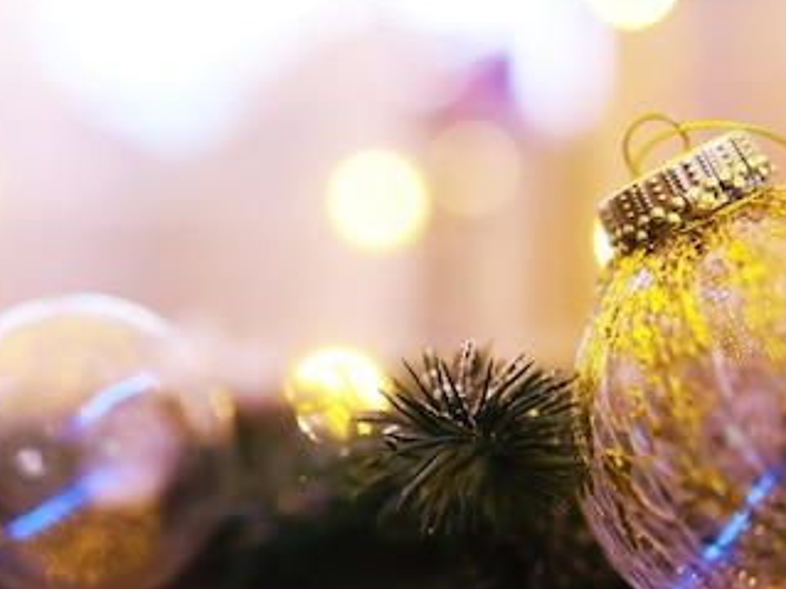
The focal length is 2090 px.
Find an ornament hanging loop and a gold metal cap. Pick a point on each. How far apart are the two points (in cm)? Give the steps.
Ornament hanging loop: at (688, 144), depth ≈ 36.3 cm
Gold metal cap: at (683, 190), depth ≈ 32.0 cm
Difference across the image ≈ 1.3 cm
Depth difference = 36.3 − 32.0 = 4.3 cm
Straight-line distance = √(difference across the image² + depth difference²) = √(1.3² + 4.3²) = 4.5 cm
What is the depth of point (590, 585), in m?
0.375
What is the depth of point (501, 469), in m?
0.326
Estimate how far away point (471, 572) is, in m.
0.374
